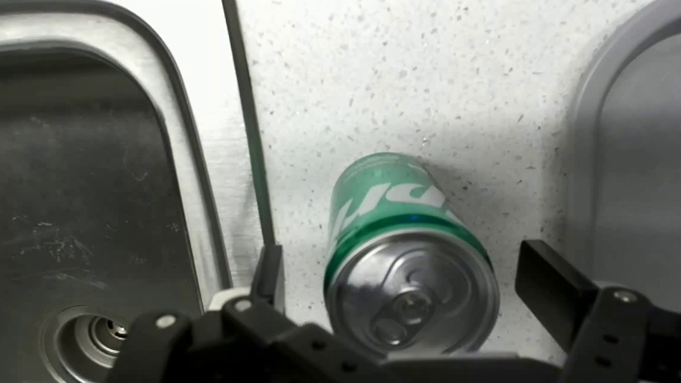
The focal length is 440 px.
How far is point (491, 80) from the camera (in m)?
0.211
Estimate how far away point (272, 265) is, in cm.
14.1
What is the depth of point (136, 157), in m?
0.369
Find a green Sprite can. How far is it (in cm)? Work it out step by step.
Pixel: (412, 286)
Opposite edges: (328, 254), (487, 254)
Span in pixels = 487 - 328 = 159 px
Physical span ≈ 4.9 cm
Distance = focal length × physical span / span in pixels = 440 × 4.9 / 159 = 13.6 cm
